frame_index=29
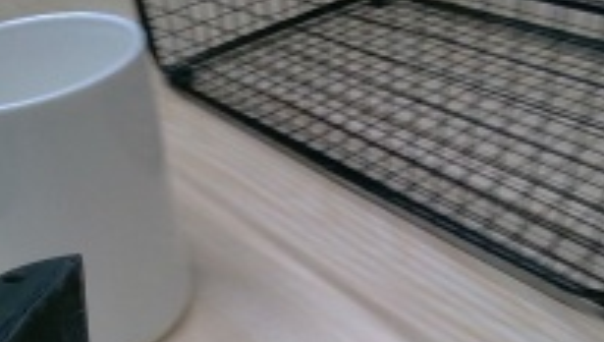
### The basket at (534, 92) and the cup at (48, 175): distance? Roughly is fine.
Estimated: 291 millimetres.

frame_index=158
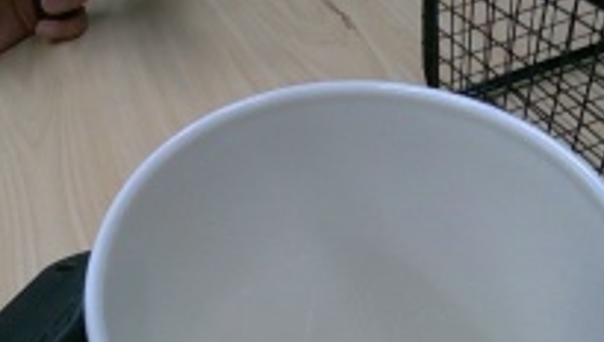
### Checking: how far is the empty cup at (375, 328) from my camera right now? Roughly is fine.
I'd estimate 129 millimetres.

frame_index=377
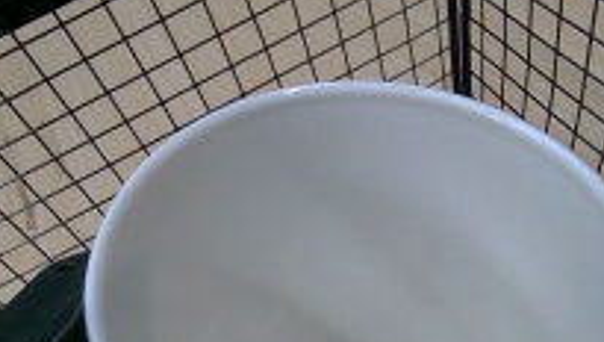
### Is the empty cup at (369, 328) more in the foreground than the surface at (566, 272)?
No.

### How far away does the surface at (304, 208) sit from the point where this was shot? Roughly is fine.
The surface at (304, 208) sits about 108 millimetres away.

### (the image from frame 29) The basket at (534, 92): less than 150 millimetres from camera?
No.

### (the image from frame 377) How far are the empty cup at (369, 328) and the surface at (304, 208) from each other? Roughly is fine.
About 36 millimetres apart.

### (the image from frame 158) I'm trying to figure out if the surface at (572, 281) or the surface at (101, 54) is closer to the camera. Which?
The surface at (572, 281) is closer.

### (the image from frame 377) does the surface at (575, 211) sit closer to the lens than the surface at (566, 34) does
Yes.

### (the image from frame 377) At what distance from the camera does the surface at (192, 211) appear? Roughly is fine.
Somewhere near 93 millimetres.

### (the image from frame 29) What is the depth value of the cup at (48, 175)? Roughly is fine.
About 172 millimetres from the camera.

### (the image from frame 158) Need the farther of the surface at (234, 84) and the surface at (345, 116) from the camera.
The more distant is the surface at (234, 84).

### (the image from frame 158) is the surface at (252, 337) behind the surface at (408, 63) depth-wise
No.

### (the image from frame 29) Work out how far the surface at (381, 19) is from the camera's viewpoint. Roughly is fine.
The depth is 481 millimetres.

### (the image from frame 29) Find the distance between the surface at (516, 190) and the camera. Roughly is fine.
Maybe 290 millimetres.

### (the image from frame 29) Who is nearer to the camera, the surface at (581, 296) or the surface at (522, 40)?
That's the surface at (581, 296).

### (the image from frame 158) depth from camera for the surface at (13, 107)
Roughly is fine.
Its depth is about 378 millimetres.

